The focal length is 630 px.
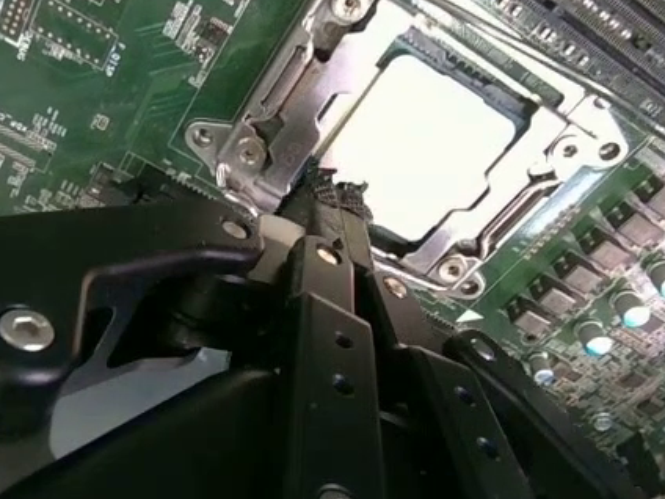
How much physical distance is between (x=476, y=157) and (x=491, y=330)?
68mm

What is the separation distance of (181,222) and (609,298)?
151mm

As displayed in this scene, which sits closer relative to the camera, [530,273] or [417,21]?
[417,21]

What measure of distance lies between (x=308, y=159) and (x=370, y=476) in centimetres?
10.7

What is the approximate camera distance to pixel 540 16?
15.0 centimetres

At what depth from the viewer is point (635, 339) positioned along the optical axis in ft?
0.698

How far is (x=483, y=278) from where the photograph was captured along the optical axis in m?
0.197

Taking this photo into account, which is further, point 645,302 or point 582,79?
point 645,302

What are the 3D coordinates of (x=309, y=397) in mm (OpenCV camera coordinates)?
(-3, 18, 77)

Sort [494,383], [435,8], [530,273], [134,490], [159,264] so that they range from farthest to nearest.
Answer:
[530,273], [435,8], [494,383], [159,264], [134,490]

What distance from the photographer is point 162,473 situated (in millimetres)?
65

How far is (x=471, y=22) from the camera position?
0.150 metres

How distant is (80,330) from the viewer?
0.072m

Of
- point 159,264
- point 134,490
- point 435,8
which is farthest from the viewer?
point 435,8

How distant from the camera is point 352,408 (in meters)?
0.080

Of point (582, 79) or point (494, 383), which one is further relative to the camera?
point (582, 79)

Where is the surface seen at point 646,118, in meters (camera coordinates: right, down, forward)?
(0.081, -0.034, 0.167)

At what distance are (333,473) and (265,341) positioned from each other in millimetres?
38

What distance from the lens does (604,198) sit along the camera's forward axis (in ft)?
0.595

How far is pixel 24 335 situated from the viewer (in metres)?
0.066

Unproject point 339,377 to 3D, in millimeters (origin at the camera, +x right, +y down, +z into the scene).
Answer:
(1, 17, 85)

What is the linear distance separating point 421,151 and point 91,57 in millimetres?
88
